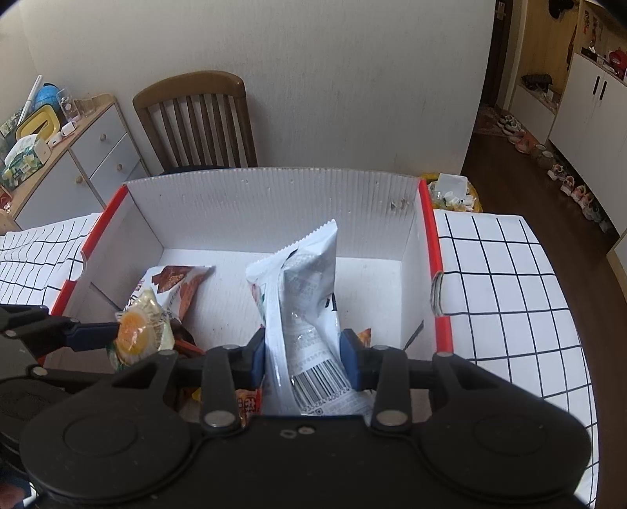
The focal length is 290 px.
the white snack bag at column 306, row 298 depth (from camera) (centimeters): 15
the wooden chair at column 196, row 121 z distance from camera (centimeters): 86
the surface at column 538, row 155 depth value (centimeters): 155
the surface at column 292, row 178 z-depth (centimeters): 22
